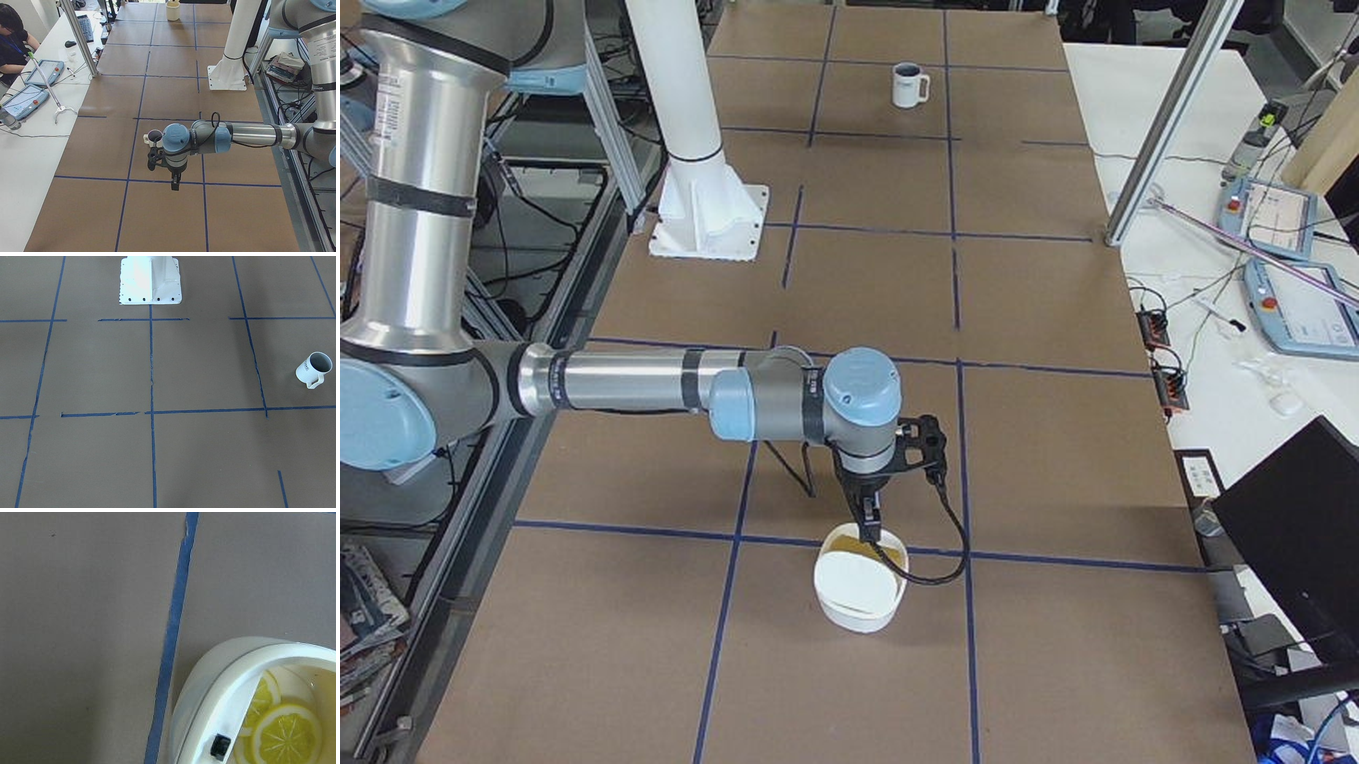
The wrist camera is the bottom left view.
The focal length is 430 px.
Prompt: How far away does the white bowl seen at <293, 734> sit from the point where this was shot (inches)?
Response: 14.0in.

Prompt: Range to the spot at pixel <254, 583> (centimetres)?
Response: 35.1cm.

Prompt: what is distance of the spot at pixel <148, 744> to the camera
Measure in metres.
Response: 0.358m.

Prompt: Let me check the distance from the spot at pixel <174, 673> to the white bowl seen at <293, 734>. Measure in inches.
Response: 4.2in.

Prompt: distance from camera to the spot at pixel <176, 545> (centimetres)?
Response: 34.6cm.

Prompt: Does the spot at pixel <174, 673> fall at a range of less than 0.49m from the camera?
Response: Yes.

